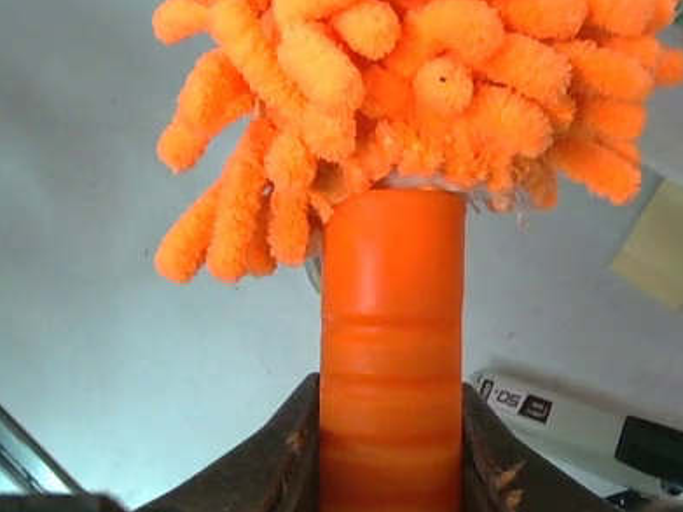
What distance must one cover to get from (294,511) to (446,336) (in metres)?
0.040

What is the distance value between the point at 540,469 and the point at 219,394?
0.349 metres

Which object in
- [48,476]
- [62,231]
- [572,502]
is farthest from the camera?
[62,231]

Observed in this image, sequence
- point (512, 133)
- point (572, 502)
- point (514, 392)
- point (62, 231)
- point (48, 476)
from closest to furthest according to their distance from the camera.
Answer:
point (572, 502), point (512, 133), point (514, 392), point (48, 476), point (62, 231)

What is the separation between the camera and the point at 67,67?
49.7 centimetres

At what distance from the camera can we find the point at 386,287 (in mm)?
106

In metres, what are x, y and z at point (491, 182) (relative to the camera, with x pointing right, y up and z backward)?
(0.024, 0.011, -0.108)

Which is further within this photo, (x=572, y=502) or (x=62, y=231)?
(x=62, y=231)

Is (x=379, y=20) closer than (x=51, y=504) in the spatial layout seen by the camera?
No

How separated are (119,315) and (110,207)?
0.073 m

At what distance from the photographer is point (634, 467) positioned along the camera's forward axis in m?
0.344

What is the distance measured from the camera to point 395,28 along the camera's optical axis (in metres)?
0.098

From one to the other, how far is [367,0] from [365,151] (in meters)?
0.021

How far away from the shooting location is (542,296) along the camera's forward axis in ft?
1.393

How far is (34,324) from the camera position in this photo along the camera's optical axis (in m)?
0.442

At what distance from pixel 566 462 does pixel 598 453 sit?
0.038 meters

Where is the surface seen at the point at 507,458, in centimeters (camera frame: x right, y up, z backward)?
(2.4, -2.9, -9.5)

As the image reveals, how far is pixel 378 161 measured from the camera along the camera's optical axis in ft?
0.343

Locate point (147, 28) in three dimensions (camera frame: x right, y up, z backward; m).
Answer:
(-0.132, 0.156, -0.503)

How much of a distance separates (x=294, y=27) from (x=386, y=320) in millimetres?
44

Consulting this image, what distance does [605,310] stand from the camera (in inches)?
16.50

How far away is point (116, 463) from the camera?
411mm
